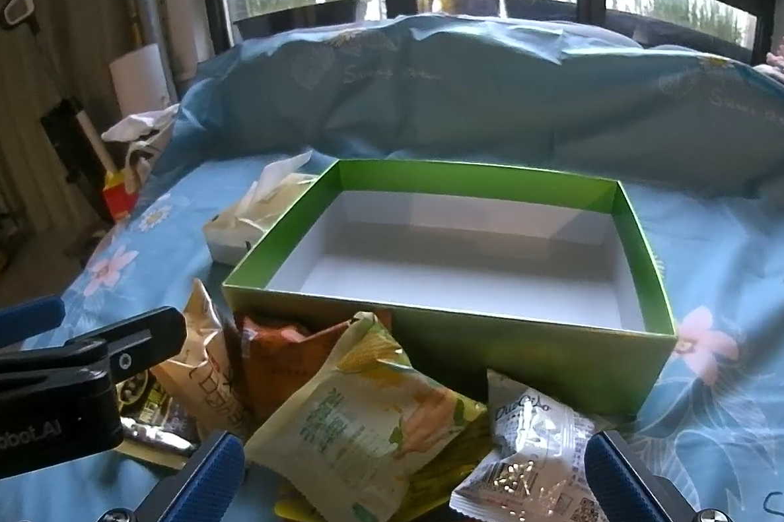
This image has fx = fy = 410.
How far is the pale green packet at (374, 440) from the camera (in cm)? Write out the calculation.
True span ≈ 6.7 cm
Endpoints: (307, 382), (414, 474)
Apparent span = √((414 - 307)² + (474 - 382)²) = 141 px
Depth = focal length · true span / apparent span = 410 · 6.7 / 141 = 19.5 cm
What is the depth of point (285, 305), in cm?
22.8
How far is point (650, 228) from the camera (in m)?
0.39
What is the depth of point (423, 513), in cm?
18.9
